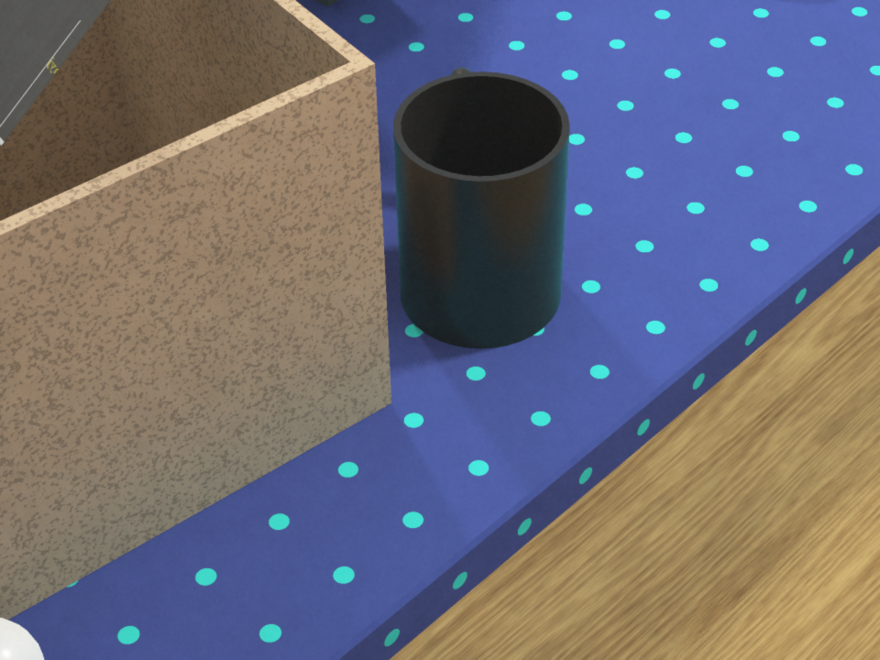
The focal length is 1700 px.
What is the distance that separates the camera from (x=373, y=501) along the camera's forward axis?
26.01 inches

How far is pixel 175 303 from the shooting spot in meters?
0.583

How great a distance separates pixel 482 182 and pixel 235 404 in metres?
0.127

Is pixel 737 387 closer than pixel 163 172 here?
No

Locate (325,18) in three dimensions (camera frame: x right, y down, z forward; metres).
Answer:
(-0.060, -0.163, 0.892)

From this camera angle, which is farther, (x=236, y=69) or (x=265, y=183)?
(x=236, y=69)

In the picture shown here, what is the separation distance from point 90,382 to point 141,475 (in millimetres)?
58

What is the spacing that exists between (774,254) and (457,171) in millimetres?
147

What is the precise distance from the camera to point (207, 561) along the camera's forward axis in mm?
641

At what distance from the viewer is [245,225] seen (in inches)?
22.92

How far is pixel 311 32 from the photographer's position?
0.592 metres

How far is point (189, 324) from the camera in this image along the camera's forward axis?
0.593m

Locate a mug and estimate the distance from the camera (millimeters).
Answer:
[480, 225], 670 millimeters

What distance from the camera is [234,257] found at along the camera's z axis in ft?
1.929

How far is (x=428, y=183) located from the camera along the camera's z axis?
664 mm

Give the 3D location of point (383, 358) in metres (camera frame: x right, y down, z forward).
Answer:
(-0.022, 0.011, 0.676)

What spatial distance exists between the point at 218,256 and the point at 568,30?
0.356 m

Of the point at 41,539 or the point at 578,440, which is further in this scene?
the point at 578,440
